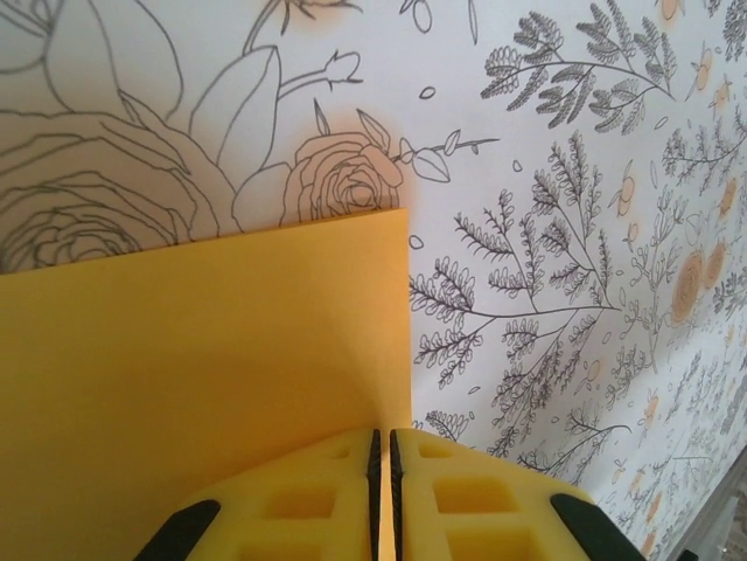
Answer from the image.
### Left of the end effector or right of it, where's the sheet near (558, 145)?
right

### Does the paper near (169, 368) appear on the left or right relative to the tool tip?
left

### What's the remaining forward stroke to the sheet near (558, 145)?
5.9 cm

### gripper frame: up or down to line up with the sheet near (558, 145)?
up

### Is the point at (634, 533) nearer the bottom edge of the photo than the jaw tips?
yes

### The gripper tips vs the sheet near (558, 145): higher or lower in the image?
lower

